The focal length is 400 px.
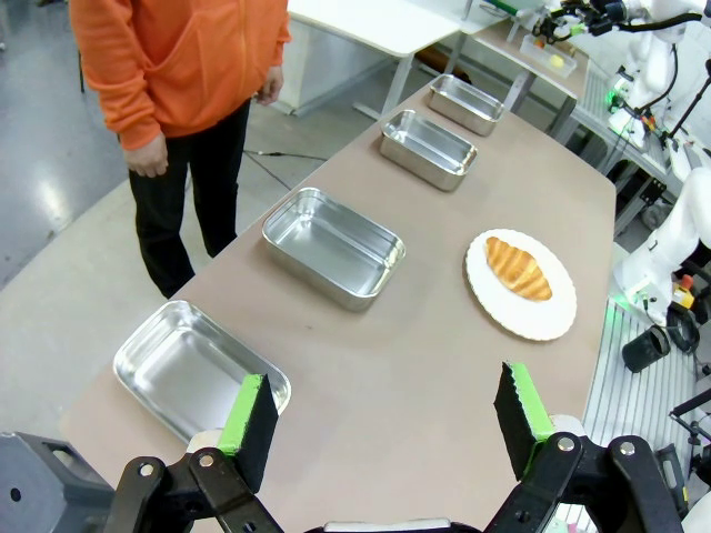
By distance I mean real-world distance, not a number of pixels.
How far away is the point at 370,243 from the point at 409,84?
2372 millimetres

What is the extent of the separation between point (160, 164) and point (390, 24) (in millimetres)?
956

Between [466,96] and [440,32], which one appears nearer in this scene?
[466,96]

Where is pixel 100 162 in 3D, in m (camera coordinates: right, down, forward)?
(-1.304, -0.562, 1.724)

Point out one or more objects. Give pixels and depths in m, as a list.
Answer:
- bread (517, 267): 0.626 m

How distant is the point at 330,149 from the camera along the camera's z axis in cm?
212.0

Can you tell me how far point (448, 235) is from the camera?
0.679m

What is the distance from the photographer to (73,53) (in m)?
2.198

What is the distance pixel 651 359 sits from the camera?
0.726 metres

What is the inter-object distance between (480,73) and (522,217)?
2.961 m

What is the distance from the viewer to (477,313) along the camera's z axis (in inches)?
23.64

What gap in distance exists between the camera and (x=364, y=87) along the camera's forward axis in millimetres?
2593

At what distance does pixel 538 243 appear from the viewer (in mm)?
705

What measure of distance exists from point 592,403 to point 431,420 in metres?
0.474

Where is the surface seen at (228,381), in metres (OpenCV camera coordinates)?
(-0.148, 0.127, 0.443)

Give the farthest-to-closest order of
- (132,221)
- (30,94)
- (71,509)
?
(30,94) > (132,221) > (71,509)

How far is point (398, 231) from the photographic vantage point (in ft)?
2.159

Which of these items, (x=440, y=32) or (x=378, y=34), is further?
(x=440, y=32)
